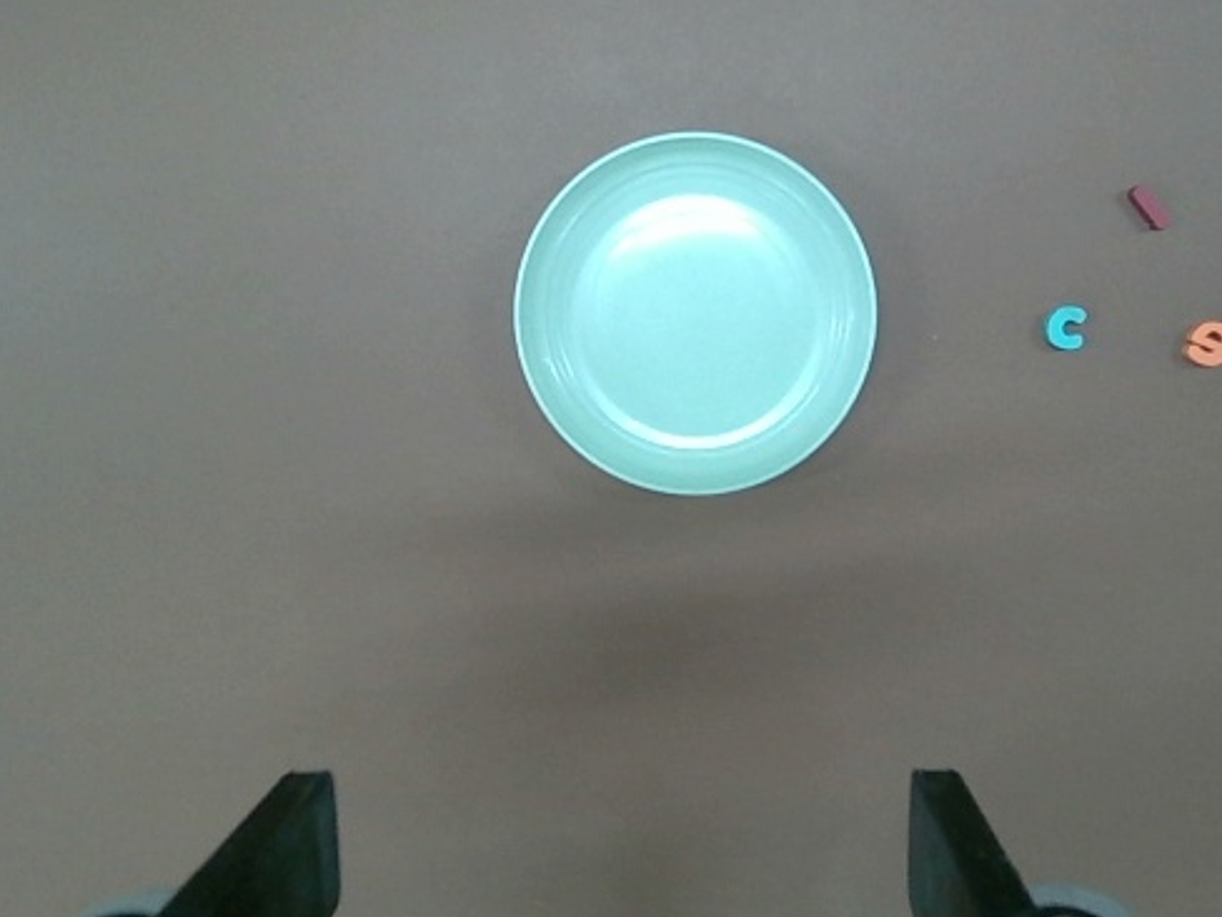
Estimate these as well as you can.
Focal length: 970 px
Q: Check whether the width of the green plate is under 0.3 metres. (Y/N)
A: Y
Q: depth from camera for the green plate
(in meters) Roughly is fine. Reply in plain English.
A: I'd say 0.55 metres.
